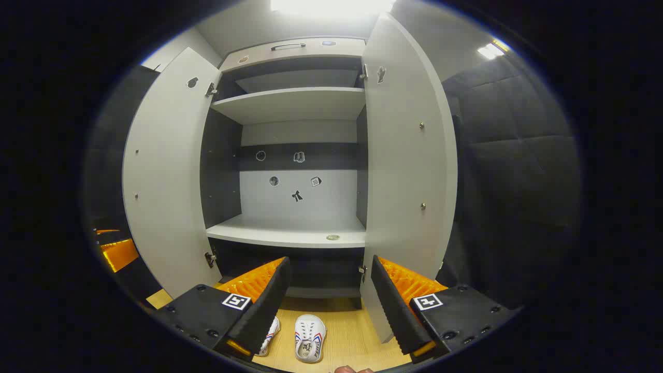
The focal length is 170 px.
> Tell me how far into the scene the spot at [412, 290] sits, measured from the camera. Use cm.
8.2 cm
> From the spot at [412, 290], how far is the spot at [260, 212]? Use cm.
68.3 cm
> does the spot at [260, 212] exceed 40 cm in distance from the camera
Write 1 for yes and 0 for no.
1
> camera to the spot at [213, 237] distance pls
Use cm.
36.0 cm
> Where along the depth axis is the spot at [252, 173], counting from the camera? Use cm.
63.6 cm
